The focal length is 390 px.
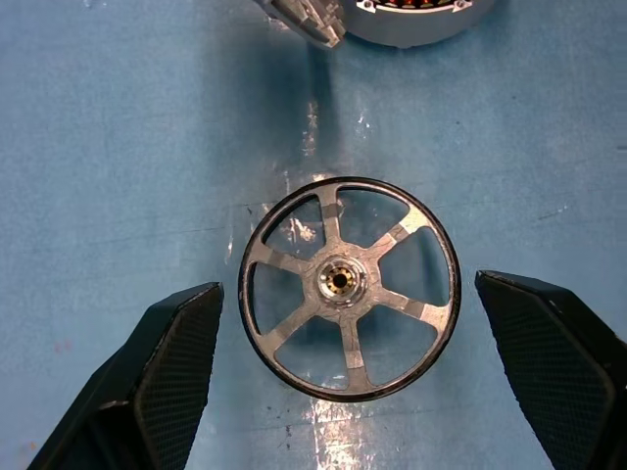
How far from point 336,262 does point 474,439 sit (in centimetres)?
10.9

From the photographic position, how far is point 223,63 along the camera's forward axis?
167mm

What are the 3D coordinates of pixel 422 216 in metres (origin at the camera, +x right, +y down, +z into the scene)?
(0.038, -0.008, 0.138)

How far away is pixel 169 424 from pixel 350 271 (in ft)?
0.264

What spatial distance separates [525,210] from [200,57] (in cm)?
15.7

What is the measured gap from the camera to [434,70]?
16.6cm

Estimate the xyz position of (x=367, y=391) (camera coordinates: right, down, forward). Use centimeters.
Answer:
(1.8, 5.3, 13.4)

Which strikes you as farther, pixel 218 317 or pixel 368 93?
pixel 368 93

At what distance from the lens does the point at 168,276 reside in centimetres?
16.7

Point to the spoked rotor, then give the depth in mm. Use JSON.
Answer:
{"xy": [350, 287], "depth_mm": 135}

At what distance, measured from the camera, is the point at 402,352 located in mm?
171

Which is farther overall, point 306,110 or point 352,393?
point 306,110

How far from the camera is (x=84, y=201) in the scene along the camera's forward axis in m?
0.167

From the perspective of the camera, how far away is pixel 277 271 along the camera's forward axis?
169 mm

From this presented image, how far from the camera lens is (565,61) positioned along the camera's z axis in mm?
165

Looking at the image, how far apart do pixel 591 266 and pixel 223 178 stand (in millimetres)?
165

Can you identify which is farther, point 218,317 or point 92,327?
point 92,327

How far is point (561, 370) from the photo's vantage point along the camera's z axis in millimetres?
70
